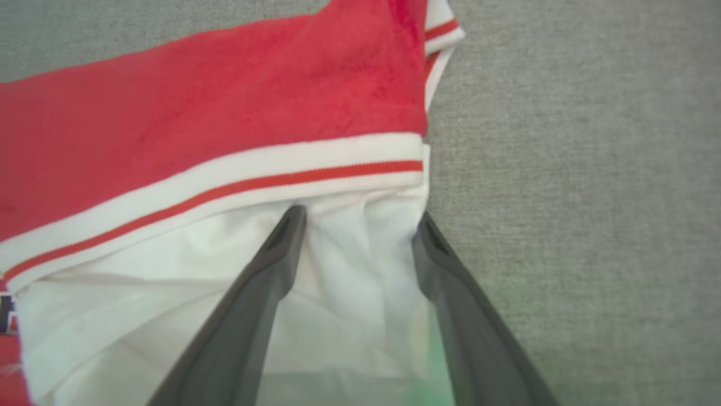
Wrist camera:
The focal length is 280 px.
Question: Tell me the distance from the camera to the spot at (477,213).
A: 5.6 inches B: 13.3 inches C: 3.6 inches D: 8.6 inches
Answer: C

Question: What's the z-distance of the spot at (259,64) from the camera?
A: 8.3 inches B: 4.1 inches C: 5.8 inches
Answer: B

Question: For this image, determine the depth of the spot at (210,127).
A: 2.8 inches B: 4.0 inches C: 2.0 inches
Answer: B

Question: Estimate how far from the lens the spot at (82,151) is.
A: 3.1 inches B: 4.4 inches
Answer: B

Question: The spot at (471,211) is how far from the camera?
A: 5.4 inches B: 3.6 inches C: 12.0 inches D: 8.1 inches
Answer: B

